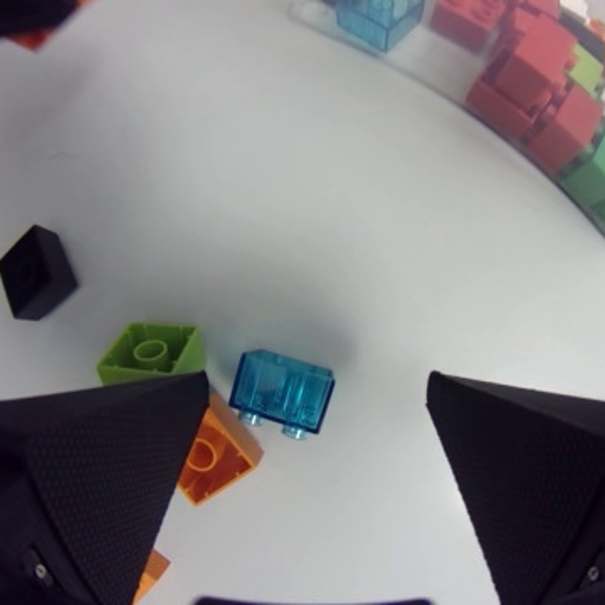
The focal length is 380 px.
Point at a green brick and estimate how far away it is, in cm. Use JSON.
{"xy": [594, 182], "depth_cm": 13.3}
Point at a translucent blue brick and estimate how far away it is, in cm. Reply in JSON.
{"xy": [283, 387], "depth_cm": 11.9}
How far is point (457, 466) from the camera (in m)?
0.085
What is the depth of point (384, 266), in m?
0.155
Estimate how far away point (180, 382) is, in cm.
9.0
